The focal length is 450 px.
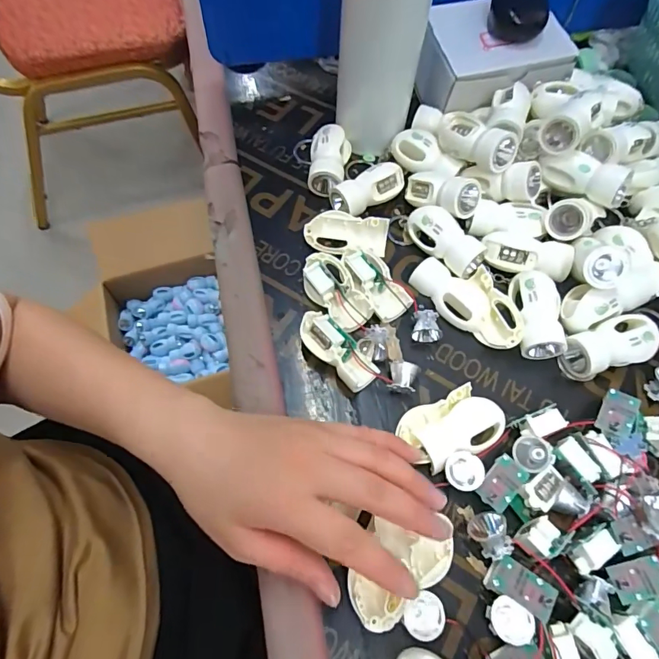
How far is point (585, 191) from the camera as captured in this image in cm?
34.5

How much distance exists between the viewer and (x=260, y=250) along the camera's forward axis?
0.368m

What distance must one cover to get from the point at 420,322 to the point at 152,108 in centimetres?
97.1

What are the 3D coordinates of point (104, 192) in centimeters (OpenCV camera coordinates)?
(-69.8, -42.4, 139.1)

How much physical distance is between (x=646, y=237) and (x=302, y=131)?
1.008 feet

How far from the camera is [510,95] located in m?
0.378

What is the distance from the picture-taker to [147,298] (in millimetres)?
1048

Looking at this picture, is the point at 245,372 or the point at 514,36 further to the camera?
the point at 514,36

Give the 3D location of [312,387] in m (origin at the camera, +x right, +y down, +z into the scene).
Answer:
(-0.012, 0.041, 0.320)

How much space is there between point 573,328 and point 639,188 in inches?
6.11

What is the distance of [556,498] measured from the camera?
0.273 meters

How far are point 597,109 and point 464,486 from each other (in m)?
0.302

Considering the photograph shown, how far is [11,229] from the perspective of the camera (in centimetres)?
123.0

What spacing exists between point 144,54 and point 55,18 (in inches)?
7.33

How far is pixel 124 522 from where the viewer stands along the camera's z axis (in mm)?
338

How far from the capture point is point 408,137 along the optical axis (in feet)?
1.278

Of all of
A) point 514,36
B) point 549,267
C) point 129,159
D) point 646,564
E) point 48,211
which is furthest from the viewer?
point 129,159

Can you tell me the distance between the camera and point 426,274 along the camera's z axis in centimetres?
35.0

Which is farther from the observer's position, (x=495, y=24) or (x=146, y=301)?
(x=146, y=301)

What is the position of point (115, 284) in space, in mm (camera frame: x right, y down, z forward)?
(-479, -102, 1005)

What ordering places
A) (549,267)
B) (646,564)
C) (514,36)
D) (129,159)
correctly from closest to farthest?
1. (646,564)
2. (549,267)
3. (514,36)
4. (129,159)

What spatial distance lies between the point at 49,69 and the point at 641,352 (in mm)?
1131

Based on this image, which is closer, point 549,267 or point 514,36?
point 549,267
